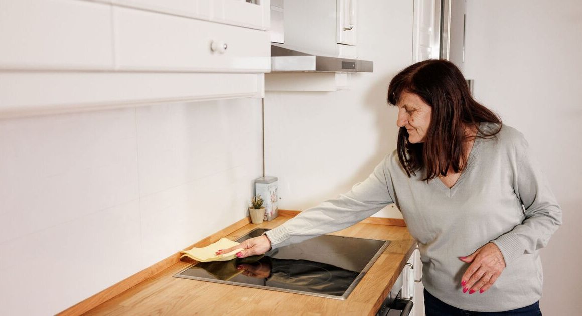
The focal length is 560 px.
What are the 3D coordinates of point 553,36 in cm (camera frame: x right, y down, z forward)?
(142, -66, 301)

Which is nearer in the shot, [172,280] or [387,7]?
[172,280]

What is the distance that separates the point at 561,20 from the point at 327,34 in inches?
62.1

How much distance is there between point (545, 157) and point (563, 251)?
54 cm

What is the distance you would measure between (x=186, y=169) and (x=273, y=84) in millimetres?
670

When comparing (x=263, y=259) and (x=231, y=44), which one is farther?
(x=263, y=259)

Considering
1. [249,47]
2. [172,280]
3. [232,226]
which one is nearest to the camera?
[249,47]

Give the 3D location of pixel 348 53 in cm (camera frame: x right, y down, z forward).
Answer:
(23, -42, 226)

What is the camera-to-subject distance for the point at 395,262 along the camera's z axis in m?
1.90

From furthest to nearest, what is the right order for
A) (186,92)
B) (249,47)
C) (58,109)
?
(249,47)
(186,92)
(58,109)

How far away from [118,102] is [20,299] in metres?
0.58

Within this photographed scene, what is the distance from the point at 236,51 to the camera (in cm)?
139

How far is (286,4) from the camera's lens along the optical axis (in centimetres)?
214

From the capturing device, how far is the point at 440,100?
1662 mm

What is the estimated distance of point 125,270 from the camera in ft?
5.32

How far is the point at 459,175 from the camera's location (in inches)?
67.6

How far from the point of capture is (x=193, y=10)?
1.18 meters

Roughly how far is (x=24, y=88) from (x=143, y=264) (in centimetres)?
102

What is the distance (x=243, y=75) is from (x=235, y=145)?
2.68 ft

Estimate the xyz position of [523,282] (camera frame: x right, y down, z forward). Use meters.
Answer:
(0.71, 0.38, 1.70)

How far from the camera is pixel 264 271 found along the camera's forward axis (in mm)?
1815

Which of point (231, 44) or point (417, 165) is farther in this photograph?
point (417, 165)

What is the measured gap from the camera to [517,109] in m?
3.11
